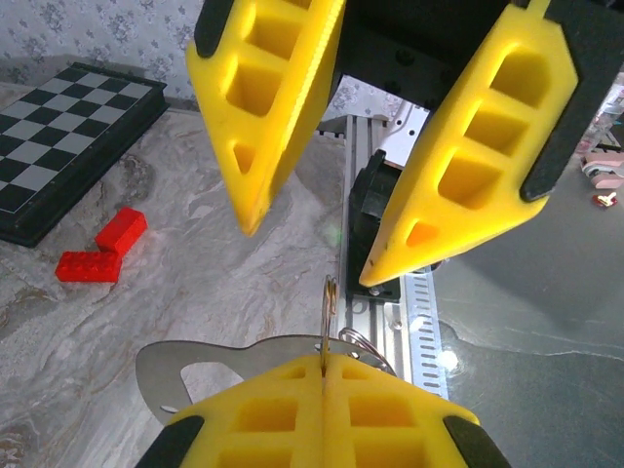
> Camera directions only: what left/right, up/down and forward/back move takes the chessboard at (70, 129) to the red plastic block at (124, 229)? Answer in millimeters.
Right: 127 mm; down: 151 mm; back: 91 mm
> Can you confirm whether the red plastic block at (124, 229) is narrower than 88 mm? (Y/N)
Y
